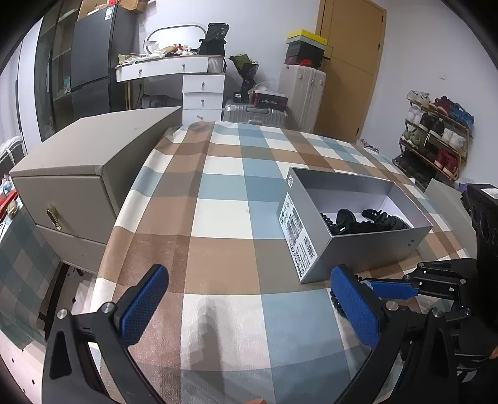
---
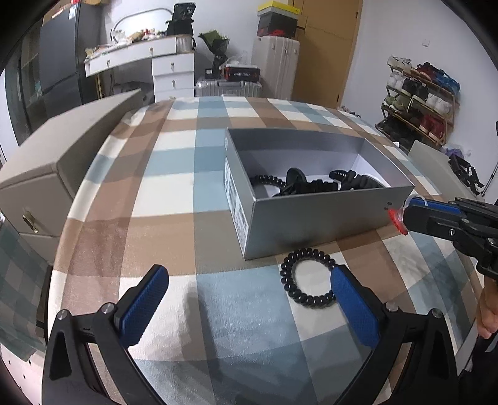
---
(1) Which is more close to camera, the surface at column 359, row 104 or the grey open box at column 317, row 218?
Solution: The grey open box at column 317, row 218 is closer to the camera.
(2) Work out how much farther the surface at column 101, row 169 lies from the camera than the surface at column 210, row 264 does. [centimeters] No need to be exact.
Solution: Estimated 6 centimetres.
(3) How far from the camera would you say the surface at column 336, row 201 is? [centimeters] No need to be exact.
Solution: 12 centimetres, roughly.
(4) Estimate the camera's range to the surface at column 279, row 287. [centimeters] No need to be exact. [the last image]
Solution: I'd say 13 centimetres.
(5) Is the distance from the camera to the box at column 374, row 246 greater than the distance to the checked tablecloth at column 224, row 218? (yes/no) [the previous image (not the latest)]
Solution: No.
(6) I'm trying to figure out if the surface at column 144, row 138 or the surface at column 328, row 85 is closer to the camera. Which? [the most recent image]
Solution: The nearer one is the surface at column 144, row 138.
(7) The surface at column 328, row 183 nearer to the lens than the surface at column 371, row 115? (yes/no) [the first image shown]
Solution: Yes.
